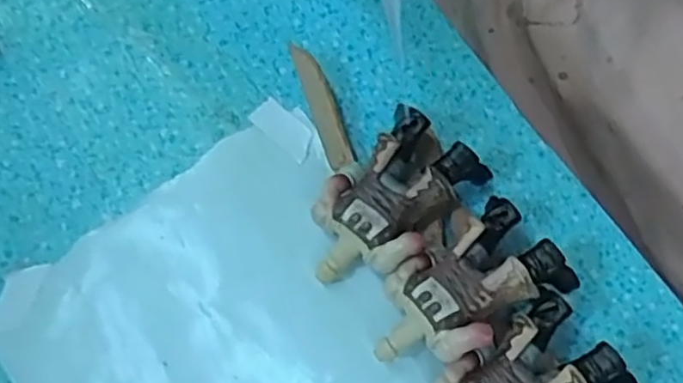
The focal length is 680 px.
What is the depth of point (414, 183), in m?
0.21
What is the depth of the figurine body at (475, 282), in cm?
20.6
